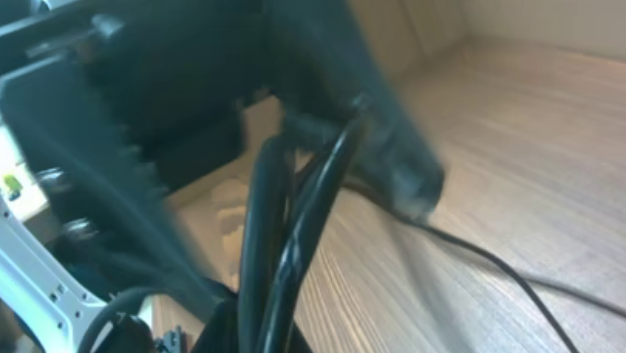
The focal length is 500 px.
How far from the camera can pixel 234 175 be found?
1.05 metres

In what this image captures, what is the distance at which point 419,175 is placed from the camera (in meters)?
0.13

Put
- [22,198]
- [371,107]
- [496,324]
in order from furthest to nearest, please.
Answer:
[22,198] > [496,324] > [371,107]

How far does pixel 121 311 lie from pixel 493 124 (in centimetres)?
58.2

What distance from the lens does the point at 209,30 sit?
149 millimetres

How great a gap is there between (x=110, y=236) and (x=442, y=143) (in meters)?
0.71

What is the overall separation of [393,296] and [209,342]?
543 millimetres

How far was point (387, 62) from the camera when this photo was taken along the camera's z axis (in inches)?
42.01

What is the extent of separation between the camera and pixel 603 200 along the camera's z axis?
57.4cm

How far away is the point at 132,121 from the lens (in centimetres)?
15.0

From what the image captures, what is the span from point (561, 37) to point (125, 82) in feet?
2.86

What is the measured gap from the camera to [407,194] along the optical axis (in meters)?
0.13

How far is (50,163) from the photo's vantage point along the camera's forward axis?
113mm

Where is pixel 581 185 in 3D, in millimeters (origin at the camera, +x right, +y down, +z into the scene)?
(302, 8, 605)

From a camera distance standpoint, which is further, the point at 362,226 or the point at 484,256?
the point at 362,226

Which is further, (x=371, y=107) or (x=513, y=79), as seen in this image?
(x=513, y=79)

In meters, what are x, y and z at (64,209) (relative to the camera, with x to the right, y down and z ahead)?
(-0.073, 0.010, 0.140)

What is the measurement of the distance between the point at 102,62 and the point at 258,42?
0.05m

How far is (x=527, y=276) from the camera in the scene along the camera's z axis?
1.769 feet

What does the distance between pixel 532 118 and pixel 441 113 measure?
16.2 cm

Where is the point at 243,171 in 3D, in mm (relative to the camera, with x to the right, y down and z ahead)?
(-147, -12, 1041)

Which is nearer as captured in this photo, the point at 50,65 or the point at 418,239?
the point at 50,65

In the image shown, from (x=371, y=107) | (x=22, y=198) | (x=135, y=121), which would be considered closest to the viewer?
(x=371, y=107)
